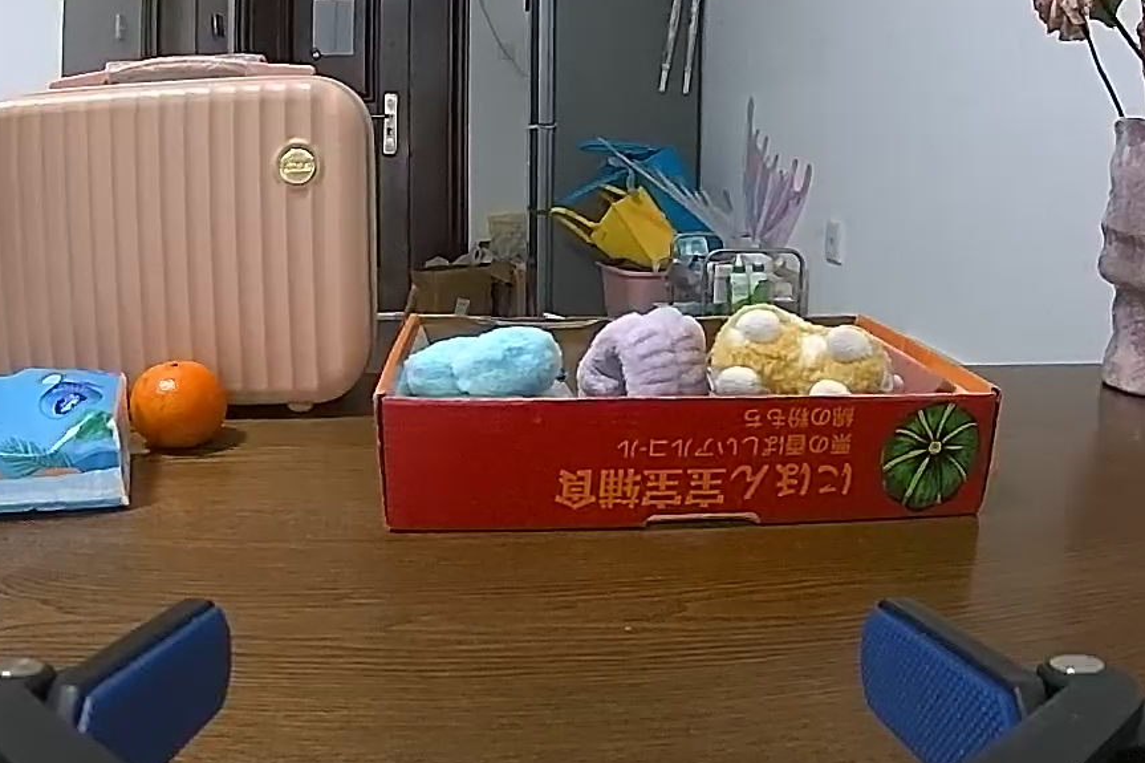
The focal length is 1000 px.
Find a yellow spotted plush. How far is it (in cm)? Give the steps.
Location: (802, 350)
Endpoints: (712, 347), (889, 356)
Span in pixels = √((889 - 712)² + (356 - 347)²) = 177 px
True span ≈ 9.8 cm
Distance = focal length × true span / span in pixels = 1000 × 9.8 / 177 = 55.4 cm
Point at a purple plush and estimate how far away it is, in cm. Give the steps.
Location: (644, 357)
Endpoints: (585, 354), (706, 349)
Span in pixels = √((706 - 585)² + (354 - 349)²) = 121 px
True span ≈ 7.1 cm
Distance = focal length × true span / span in pixels = 1000 × 7.1 / 121 = 58.7 cm
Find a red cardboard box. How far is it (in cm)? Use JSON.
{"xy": [687, 466], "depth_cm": 49.4}
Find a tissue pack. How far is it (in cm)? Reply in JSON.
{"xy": [12, 458], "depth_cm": 47.6}
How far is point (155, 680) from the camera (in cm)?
11.3
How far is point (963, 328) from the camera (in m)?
1.56
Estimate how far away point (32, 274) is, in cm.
63.9
